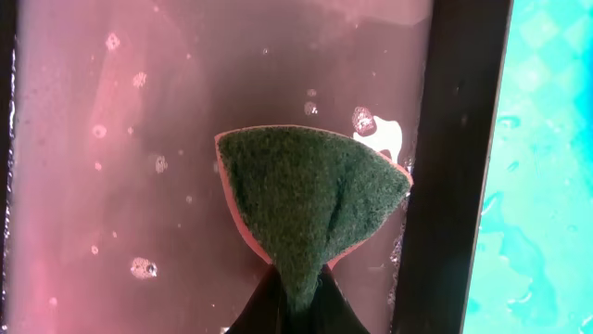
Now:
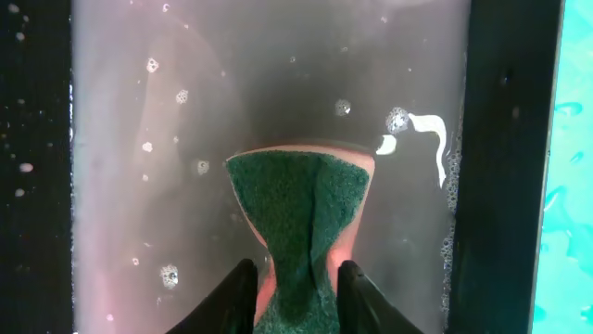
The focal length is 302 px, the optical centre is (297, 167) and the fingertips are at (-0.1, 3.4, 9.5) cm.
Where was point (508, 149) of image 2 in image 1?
[455, 153]
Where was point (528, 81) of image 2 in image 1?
[476, 91]
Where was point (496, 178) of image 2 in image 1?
[443, 180]
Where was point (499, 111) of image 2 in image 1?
[451, 117]
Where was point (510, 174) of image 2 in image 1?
[455, 177]
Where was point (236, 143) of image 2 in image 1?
[197, 134]
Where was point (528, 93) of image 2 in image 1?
[476, 102]
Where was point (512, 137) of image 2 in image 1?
[460, 142]
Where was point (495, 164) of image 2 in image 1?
[443, 167]
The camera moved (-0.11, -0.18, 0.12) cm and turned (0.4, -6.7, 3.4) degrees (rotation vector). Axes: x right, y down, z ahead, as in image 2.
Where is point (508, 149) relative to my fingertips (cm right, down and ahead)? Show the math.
Match in image 1: (455, 153)
Lens distortion: small
With the camera's turn undone = (455, 153) rotated by (-0.4, 6.7, -3.4) degrees = (502, 143)
Shift in x = 502 - 508 = -6 px, too small to triangulate
Depth by eye ≈ 9.2 cm
Right of the camera = (x - centre x) * depth / focal length = (508 - 297) * 9.2 / 302 = 6.4 cm
Down from the camera = (y - centre y) * depth / focal length = (149 - 167) * 9.2 / 302 = -0.5 cm
Offset = (right, down, depth) - fingertips = (6.4, -0.5, 9.2) - (-0.1, 3.4, 9.5) = (6.5, -3.9, -0.3) cm
Is that point where the fingertips would close? no
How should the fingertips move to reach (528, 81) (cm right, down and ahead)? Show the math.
Match in image 1: (476, 91)
Lens distortion: small
With the camera's turn undone = (476, 91) rotated by (-0.4, 6.7, -3.4) degrees = (522, 75)
Shift in x = 522 - 528 = -6 px, too small to triangulate
Depth by eye ≈ 8.3 cm
Right of the camera = (x - centre x) * depth / focal length = (528 - 297) * 8.3 / 302 = 6.3 cm
Down from the camera = (y - centre y) * depth / focal length = (81 - 167) * 8.3 / 302 = -2.4 cm
Offset = (right, down, depth) - fingertips = (6.3, -2.4, 8.3) - (-0.1, 3.4, 9.5) = (6.4, -5.8, -1.2) cm
Is that point where the fingertips would close? no
